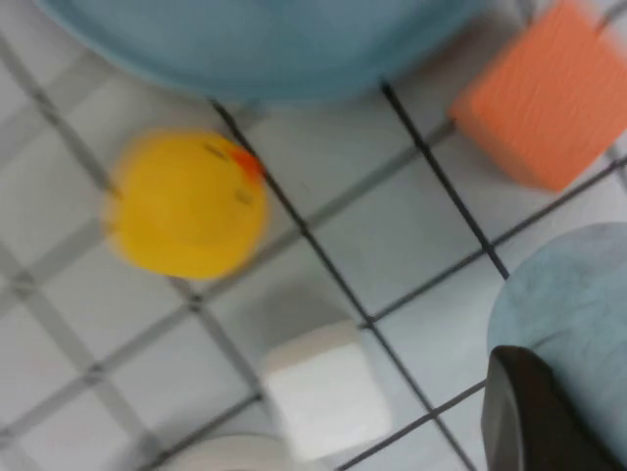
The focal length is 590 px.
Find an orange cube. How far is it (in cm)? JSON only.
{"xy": [545, 110], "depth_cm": 18.7}
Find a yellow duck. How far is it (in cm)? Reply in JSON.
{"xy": [186, 213], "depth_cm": 20.8}
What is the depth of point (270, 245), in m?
0.237
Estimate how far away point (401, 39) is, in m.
0.215
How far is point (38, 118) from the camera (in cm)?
23.8
